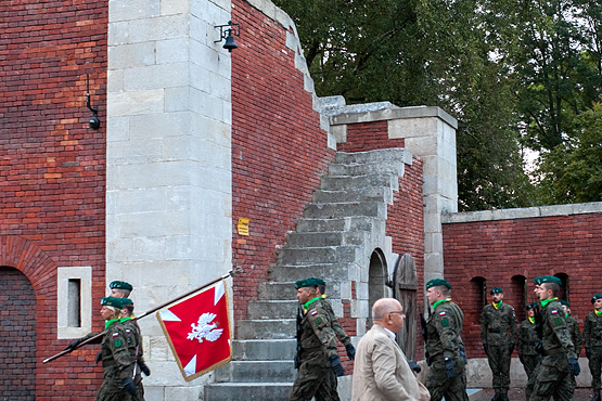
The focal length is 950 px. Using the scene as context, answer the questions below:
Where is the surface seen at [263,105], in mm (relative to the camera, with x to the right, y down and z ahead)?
(-569, -1446, 14587)

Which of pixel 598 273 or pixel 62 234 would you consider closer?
pixel 62 234

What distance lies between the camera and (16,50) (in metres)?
13.4

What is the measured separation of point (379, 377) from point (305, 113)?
33.2ft

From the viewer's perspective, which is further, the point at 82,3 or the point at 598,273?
the point at 598,273

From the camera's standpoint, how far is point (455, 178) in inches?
768

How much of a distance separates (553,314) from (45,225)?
6985 mm

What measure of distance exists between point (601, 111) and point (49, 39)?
22.8 metres

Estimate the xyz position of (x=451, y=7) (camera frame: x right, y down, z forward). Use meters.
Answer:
(3.87, -4.98, 24.16)

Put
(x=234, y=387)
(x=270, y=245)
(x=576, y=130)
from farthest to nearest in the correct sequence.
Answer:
(x=576, y=130) → (x=270, y=245) → (x=234, y=387)

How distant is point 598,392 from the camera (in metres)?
14.7

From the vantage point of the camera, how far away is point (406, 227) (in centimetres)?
1743

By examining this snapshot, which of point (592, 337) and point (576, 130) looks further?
point (576, 130)

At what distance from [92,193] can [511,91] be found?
21.4 meters

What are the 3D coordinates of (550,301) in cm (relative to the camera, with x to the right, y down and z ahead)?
(268, 109, 995)

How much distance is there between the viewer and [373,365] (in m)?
6.51

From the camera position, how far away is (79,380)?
12.7m

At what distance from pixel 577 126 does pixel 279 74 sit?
2270 centimetres

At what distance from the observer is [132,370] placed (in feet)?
31.6

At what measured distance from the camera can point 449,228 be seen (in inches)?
739

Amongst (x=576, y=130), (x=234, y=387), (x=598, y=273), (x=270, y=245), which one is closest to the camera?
(x=234, y=387)

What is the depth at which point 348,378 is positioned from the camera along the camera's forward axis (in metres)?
12.4

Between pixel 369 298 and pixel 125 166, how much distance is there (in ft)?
15.6
